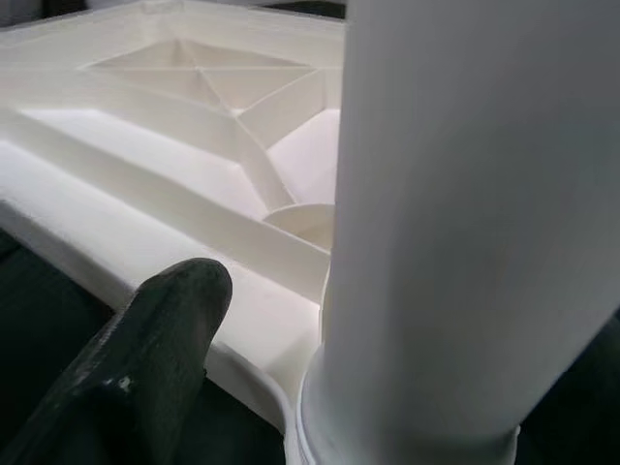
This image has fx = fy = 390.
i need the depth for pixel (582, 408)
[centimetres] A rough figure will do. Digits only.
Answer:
6
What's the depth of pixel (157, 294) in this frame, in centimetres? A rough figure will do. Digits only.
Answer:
7
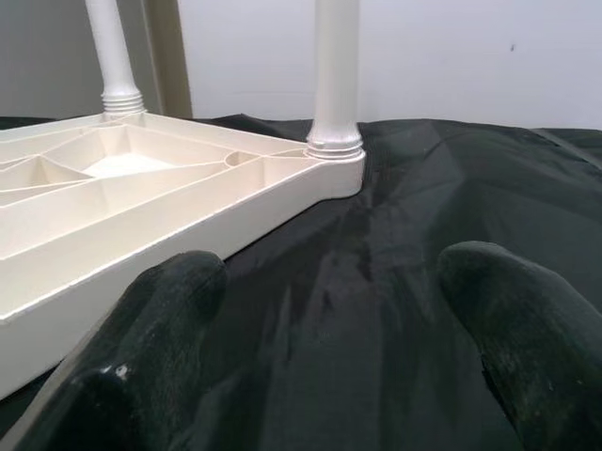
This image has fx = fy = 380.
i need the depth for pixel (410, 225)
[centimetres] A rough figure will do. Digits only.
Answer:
27
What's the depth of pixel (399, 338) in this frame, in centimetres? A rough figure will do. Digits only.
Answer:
17
